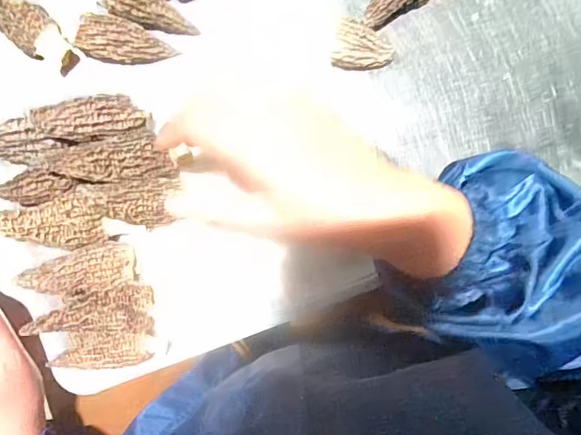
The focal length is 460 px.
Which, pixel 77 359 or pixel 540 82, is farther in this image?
pixel 540 82

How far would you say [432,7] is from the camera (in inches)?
15.79

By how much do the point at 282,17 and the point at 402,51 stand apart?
0.101 metres

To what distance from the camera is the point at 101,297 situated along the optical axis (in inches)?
11.71

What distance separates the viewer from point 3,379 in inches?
11.06

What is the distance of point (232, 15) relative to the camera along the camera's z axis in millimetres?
376

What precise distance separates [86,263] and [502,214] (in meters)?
0.266

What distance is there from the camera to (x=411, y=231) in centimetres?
26.0

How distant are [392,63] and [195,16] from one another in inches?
6.33

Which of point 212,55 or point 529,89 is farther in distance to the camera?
point 529,89

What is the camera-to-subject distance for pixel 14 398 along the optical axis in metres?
0.285

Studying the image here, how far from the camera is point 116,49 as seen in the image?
0.338 m

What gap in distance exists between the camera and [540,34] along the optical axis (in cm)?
41.6

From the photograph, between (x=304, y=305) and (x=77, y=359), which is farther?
(x=304, y=305)

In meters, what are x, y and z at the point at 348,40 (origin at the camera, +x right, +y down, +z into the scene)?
(0.043, -0.134, 0.364)

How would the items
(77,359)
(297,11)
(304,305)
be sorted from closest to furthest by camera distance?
(77,359) → (304,305) → (297,11)

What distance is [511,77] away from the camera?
16.03 inches

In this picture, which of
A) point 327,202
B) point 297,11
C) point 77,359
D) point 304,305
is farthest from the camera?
point 297,11

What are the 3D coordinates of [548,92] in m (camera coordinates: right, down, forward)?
(0.216, -0.104, 0.411)

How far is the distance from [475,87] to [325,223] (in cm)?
22.6

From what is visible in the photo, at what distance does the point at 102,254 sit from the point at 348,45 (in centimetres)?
23.9

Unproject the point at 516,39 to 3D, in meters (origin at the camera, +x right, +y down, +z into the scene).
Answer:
(0.188, -0.148, 0.411)

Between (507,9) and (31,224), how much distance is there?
41.1cm
